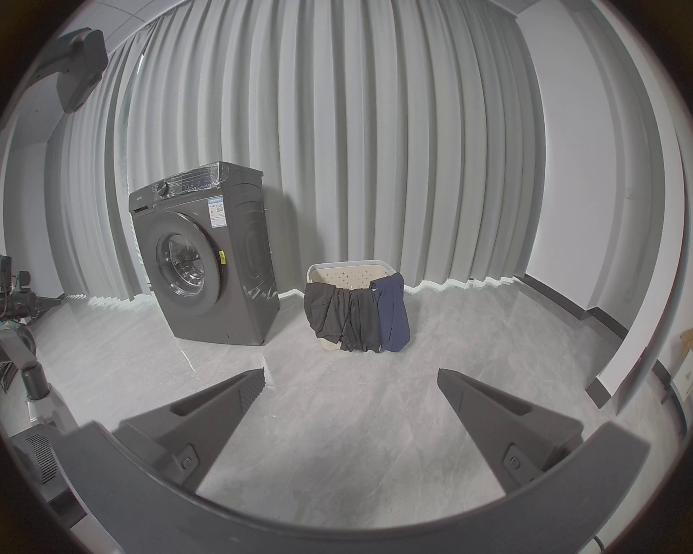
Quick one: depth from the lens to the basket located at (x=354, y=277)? 98.7 centimetres
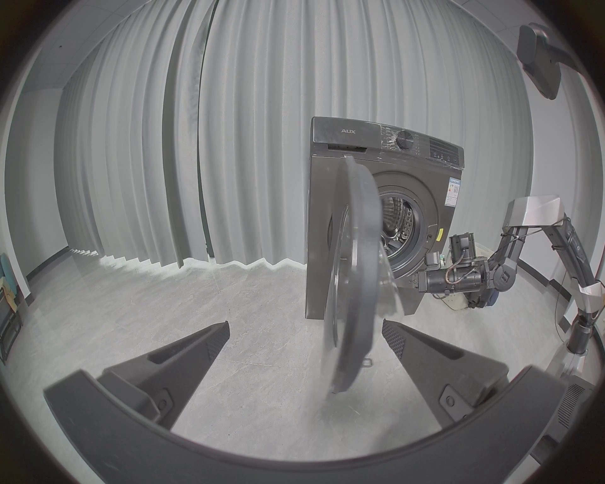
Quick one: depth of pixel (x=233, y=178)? 96.5 centimetres
